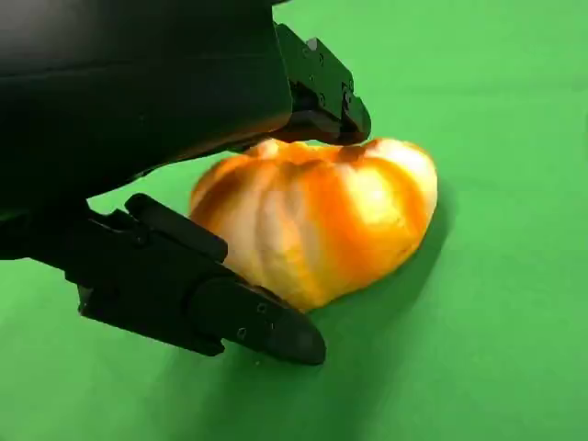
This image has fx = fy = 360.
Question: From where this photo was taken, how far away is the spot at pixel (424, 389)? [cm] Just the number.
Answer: 10.4

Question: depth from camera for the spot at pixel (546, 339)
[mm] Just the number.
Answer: 100

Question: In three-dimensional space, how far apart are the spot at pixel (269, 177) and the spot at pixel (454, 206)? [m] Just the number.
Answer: 0.076

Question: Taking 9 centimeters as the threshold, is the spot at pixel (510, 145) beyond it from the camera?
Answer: yes

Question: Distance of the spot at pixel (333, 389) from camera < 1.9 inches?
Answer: no

